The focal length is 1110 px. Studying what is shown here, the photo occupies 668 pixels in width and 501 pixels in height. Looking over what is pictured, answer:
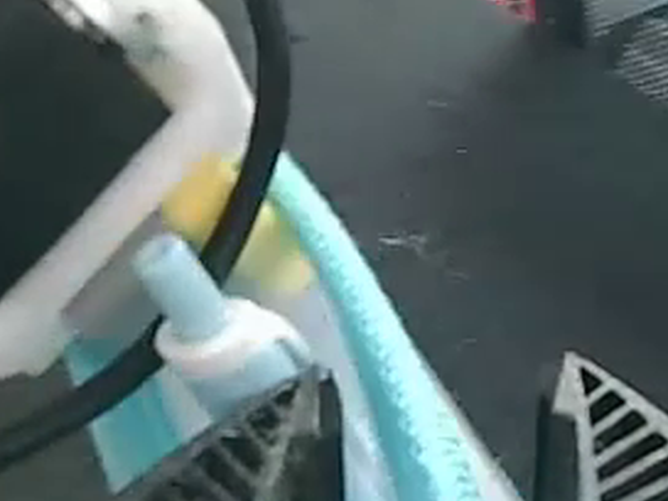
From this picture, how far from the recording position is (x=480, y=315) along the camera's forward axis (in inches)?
15.73

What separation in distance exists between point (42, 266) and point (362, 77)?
40.4 centimetres

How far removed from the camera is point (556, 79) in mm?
525

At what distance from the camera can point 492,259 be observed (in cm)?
42.3

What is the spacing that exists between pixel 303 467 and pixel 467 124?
0.386m

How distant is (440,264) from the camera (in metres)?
0.421

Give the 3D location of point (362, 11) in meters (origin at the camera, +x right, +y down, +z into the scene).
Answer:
(0.014, -0.122, 0.563)

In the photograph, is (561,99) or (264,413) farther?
(561,99)

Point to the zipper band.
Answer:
(367, 298)

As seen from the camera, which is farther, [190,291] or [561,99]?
[561,99]

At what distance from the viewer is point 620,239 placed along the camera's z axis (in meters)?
0.436

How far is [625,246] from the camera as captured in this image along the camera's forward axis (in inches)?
17.07

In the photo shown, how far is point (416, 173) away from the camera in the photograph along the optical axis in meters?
0.463

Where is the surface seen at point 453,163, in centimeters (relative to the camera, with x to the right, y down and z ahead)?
(5.1, -3.7, 46.9)

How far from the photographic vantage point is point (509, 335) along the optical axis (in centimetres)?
39.2

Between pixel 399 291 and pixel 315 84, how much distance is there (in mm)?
140

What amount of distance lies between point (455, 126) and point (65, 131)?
386mm

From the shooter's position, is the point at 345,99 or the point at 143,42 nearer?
the point at 143,42
